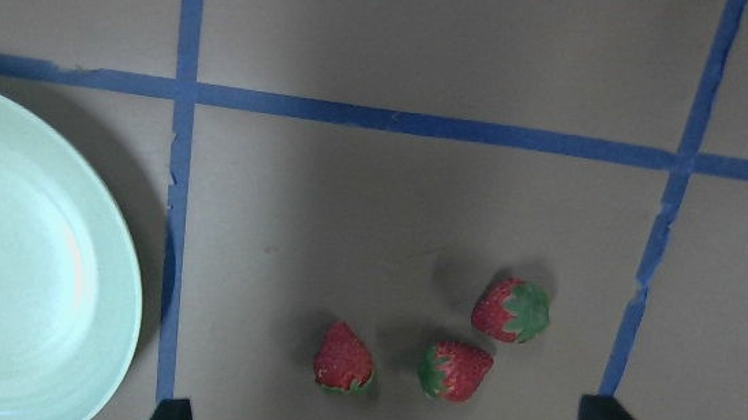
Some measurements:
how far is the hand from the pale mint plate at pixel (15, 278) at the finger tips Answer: 9.6 in
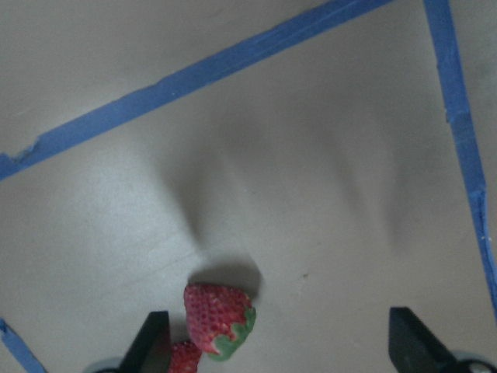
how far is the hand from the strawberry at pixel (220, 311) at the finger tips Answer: 1.0 in
